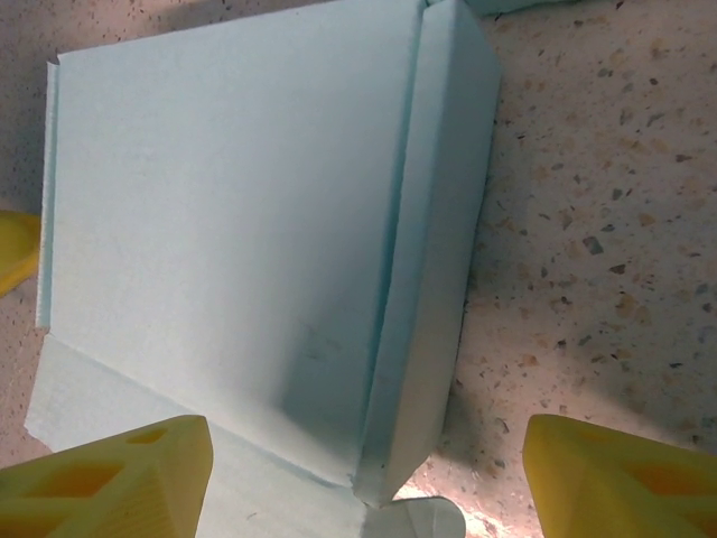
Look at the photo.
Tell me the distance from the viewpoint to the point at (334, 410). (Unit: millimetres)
about 94 millimetres
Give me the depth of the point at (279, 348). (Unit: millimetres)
about 102 millimetres
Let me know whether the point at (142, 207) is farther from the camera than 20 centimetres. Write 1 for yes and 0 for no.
0
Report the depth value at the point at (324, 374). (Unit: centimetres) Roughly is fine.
about 10 centimetres
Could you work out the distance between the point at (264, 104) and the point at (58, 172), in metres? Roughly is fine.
about 0.10 metres
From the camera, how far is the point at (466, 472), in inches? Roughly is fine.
about 5 inches
